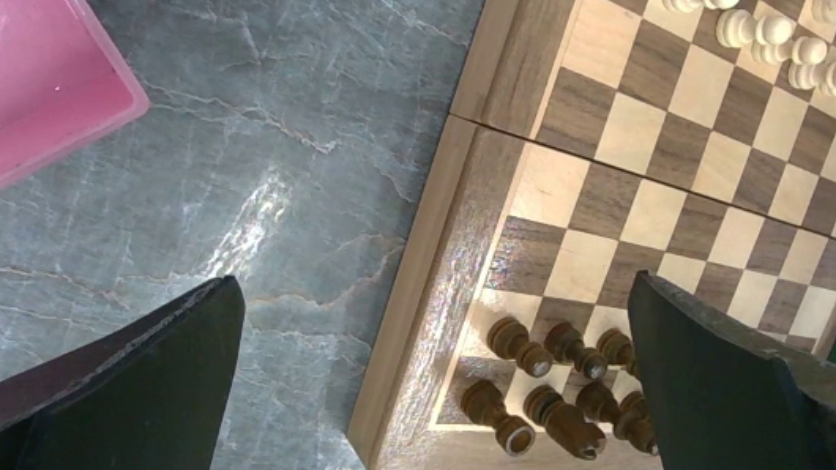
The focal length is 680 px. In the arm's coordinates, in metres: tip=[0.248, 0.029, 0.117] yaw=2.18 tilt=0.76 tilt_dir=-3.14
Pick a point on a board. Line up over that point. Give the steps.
Board: pixel (639, 153)
Going straight down, the gripper lands at: (291, 180)
Error right in the picture ≈ 0.139 m
Error up in the picture ≈ 0.000 m
Picture right, in the arm's axes = (cos(yaw), sin(yaw)) = (cos(2.18), sin(2.18)) = (-0.572, 0.820)
Picture up, in the arm's axes = (-sin(yaw), cos(yaw)) = (-0.820, -0.572)
Move = error right · picture right + error up · picture up = 0.139 · (-0.572, 0.820) + 0.000 · (-0.820, -0.572) = (-0.080, 0.114) m
Target = tip + move = (0.248, 0.029) + (-0.080, 0.114) = (0.168, 0.143) m
Distance to move = √((-0.080)² + 0.114²) = 0.139 m
Lined up to begin with (within 0.02 m)? 0.139 ≥ 0.02, so no
